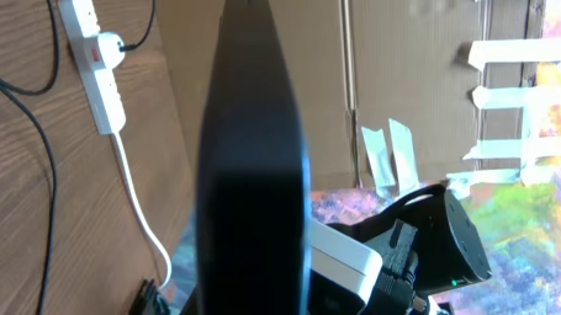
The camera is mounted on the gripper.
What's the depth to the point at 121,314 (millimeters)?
Approximately 623 millimeters
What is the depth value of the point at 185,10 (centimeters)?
Approximately 90.2 centimeters
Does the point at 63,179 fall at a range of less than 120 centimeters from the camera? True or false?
True
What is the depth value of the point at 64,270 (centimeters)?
Approximately 48.9 centimeters
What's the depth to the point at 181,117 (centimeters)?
Approximately 101.4 centimeters
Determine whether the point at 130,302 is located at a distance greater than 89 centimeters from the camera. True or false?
False
